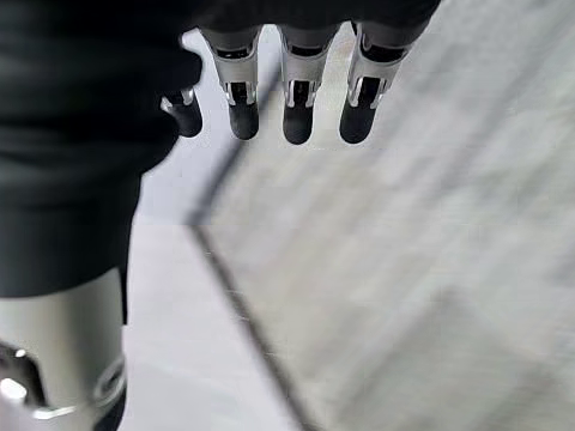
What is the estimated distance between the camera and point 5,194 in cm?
5.0

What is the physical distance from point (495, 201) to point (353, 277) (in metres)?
0.323

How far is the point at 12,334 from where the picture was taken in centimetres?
6.7

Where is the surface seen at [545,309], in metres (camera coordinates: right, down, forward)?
(0.406, 0.148, 0.615)

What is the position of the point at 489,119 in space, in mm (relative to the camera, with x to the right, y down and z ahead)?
(381, -183, 743)

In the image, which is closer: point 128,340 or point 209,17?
point 209,17

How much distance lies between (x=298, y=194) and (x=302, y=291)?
265 millimetres

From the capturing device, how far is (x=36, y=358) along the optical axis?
7.3 centimetres

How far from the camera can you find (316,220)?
982 mm

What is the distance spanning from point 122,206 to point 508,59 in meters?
0.866

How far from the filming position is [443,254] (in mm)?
742

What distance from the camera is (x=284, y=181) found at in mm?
1096

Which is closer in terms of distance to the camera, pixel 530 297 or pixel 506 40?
pixel 530 297

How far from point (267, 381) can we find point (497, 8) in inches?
37.70

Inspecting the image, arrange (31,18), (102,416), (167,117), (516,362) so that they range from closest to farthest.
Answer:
1. (31,18)
2. (167,117)
3. (102,416)
4. (516,362)

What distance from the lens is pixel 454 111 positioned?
0.790m

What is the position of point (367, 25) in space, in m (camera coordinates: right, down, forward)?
(0.022, -0.054, 0.109)

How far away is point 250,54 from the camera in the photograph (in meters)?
0.146

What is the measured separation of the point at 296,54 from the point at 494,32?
79.9 centimetres

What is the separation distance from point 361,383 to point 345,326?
0.122m

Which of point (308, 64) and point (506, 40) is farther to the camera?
point (506, 40)

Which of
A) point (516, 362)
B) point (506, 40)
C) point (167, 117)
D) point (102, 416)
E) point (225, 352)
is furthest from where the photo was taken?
point (225, 352)

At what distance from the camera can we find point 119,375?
3.61 inches
